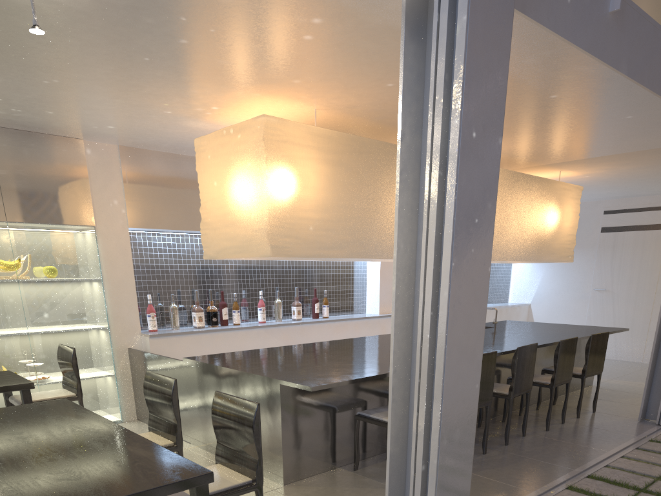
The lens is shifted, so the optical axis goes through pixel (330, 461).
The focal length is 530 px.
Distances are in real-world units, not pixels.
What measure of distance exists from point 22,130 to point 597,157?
2.58m

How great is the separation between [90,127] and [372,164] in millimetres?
1094

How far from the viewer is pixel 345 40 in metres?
1.28

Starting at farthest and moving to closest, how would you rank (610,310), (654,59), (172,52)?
(610,310)
(654,59)
(172,52)

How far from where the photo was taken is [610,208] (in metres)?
4.19

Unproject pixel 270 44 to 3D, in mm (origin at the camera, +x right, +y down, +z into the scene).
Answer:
(-147, -1024, 1306)

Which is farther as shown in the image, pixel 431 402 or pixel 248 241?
pixel 248 241

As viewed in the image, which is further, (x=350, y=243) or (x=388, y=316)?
(x=388, y=316)

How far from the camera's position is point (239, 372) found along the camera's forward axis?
189 centimetres

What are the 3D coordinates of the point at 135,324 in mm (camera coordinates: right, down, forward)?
(-944, -662, 2567)

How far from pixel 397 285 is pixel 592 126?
1500mm

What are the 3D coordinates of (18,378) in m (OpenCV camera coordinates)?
(-1.20, -0.32, 2.03)

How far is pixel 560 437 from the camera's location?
93.3 inches

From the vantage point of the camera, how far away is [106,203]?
7.72ft

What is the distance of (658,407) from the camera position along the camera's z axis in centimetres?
259

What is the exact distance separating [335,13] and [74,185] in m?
1.56

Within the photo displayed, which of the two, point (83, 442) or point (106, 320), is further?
point (106, 320)

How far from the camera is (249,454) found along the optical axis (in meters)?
1.30

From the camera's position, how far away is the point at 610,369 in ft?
13.2

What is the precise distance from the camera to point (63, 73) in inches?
58.5

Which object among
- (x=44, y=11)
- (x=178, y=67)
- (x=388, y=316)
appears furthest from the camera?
(x=388, y=316)

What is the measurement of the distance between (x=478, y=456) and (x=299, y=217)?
1.12 meters

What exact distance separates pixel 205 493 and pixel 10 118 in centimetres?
179
